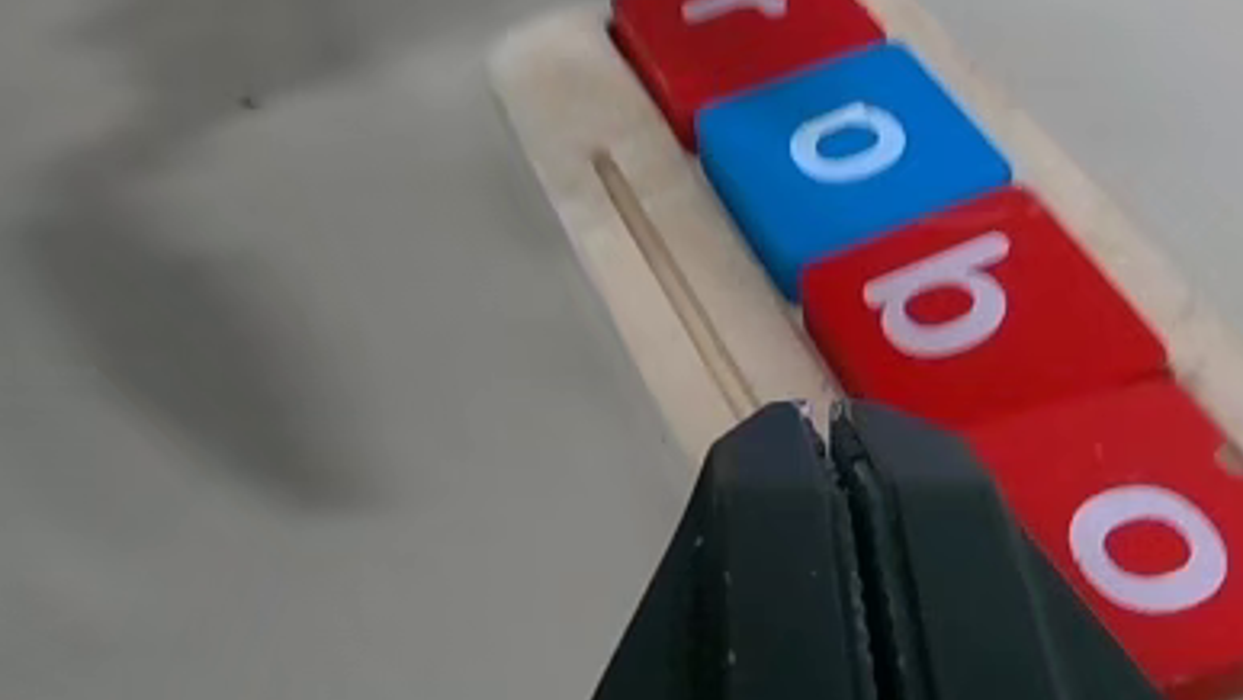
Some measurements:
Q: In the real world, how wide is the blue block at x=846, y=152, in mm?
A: About 32 millimetres, judging by the image.
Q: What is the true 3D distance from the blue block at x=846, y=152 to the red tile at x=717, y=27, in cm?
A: Roughly 3.3 centimetres in a straight line.
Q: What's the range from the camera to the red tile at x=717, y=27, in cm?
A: Roughly 17.9 centimetres.
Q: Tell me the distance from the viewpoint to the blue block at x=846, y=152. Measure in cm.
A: Roughly 15.8 centimetres from the viewpoint.
